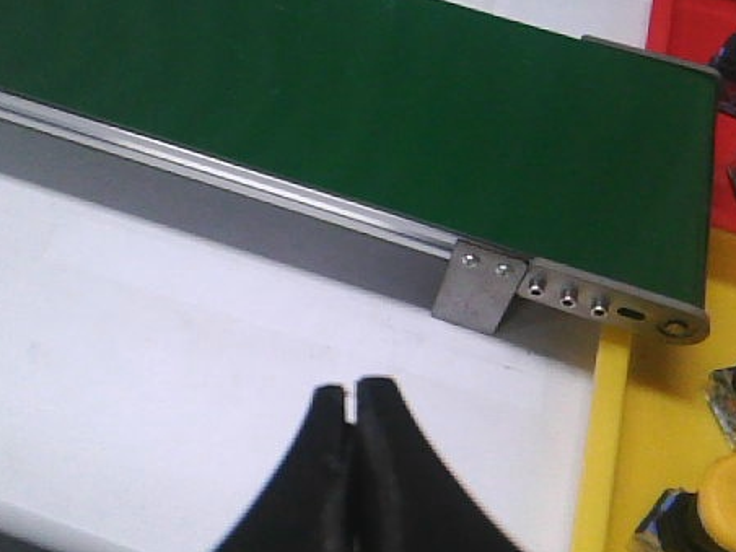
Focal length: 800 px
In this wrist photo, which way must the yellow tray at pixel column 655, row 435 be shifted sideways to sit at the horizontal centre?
Left.

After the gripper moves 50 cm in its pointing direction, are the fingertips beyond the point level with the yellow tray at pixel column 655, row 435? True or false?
True.

